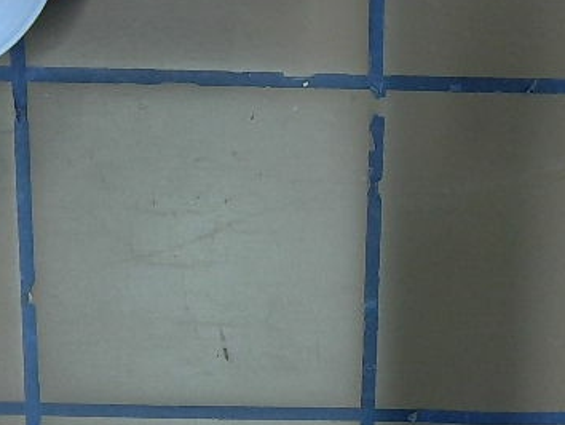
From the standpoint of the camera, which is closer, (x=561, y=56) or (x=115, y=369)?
(x=561, y=56)

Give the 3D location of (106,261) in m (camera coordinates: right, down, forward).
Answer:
(-0.121, 0.033, 0.530)

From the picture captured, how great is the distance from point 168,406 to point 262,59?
0.256 metres

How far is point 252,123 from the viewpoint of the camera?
0.503 m

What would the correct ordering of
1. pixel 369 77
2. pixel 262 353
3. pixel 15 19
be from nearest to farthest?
pixel 15 19, pixel 369 77, pixel 262 353

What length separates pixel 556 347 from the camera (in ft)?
1.689

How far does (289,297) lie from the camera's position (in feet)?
1.721

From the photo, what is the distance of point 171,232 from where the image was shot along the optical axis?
1.713 feet

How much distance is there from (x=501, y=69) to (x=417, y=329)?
191 millimetres

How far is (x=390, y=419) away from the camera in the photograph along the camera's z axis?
21.11 inches

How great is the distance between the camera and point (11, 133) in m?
0.519

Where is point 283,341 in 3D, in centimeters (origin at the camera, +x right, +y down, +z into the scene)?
(0.1, 9.1, 53.1)

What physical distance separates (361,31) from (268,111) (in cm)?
8.2

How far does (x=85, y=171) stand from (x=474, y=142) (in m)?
0.266

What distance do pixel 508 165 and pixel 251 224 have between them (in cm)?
18.2

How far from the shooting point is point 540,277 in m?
0.506

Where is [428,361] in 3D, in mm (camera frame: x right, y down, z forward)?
(104, 107, 525)

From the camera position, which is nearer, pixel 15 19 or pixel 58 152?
pixel 15 19

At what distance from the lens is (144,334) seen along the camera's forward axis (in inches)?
21.20

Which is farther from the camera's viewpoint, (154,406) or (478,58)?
(154,406)

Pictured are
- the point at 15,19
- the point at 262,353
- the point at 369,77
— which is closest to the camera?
the point at 15,19

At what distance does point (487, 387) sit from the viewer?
52.5cm

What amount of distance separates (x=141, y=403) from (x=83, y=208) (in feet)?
0.480
